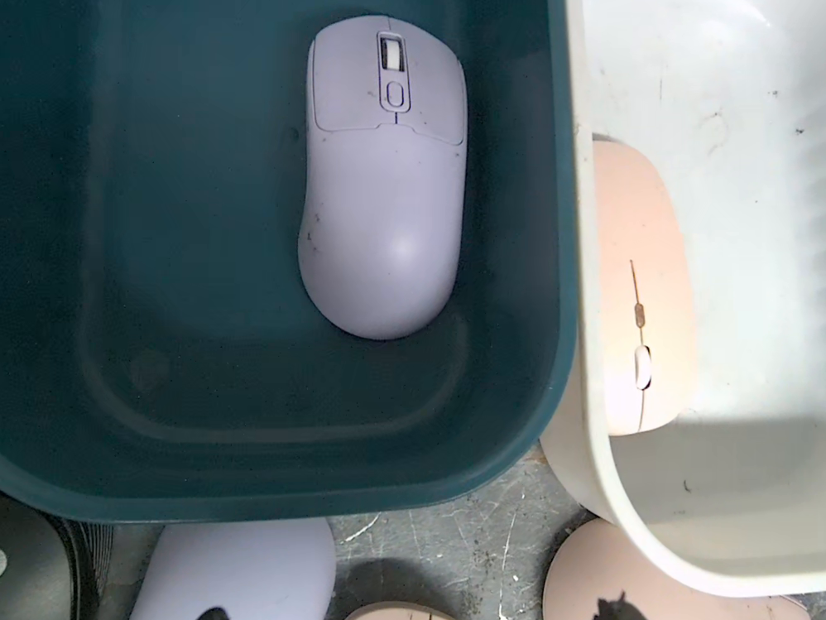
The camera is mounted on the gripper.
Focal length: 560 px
Q: check: width of the lavender mouse at (x=381, y=175) < 2.6 cm?
A: no
Q: How long is the lavender mouse at (x=381, y=175)? Report lengths in centimetres.
A: 11 cm or so.
Q: What's the distance to the lavender mouse at (x=381, y=175) from the camera position? Report lengths in centimetres.
A: About 18 cm.
